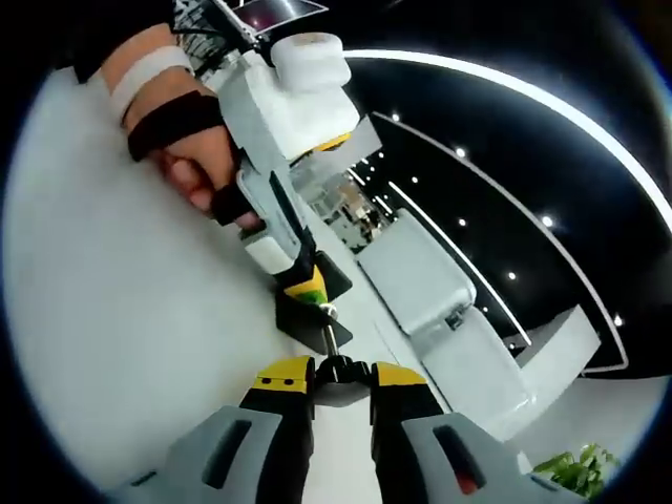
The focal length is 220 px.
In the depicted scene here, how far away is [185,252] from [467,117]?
11.019 ft

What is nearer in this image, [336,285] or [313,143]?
[313,143]

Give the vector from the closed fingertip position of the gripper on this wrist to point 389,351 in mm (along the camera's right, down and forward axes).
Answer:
(70, 129, 252)

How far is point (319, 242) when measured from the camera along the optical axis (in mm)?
497

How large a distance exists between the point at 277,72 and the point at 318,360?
19.0 centimetres

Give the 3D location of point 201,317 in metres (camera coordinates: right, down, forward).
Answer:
(-0.071, 0.032, 0.089)

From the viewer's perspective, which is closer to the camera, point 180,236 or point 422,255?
point 180,236

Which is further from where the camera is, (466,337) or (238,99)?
(466,337)

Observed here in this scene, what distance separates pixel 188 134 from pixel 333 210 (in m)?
3.250

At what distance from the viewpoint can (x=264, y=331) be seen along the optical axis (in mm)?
129

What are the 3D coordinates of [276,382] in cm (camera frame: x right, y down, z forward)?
(-2.8, 5.2, 7.5)

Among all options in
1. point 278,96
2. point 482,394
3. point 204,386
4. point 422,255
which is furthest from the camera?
point 422,255

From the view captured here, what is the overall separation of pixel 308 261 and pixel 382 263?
680 millimetres

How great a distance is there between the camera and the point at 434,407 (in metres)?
0.059

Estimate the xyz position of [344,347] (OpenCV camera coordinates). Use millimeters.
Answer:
(-1, 103, 227)

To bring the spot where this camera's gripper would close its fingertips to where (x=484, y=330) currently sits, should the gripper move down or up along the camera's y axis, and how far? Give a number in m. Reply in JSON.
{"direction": "down", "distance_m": 0.180}

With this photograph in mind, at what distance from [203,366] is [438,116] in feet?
12.222

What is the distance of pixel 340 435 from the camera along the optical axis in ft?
0.358

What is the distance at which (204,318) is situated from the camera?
0.091m

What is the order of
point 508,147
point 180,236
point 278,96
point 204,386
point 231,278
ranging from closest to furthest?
1. point 204,386
2. point 278,96
3. point 180,236
4. point 231,278
5. point 508,147

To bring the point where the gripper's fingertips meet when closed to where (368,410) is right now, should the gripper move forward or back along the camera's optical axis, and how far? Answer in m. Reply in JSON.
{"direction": "forward", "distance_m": 0.035}

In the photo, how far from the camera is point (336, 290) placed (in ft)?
0.641

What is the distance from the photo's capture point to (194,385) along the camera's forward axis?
0.060 metres

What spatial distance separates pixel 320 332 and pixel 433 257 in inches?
25.45

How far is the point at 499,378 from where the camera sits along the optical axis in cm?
45.9

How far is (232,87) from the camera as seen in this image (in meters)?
0.078

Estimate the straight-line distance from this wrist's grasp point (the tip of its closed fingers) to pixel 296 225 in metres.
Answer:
0.096
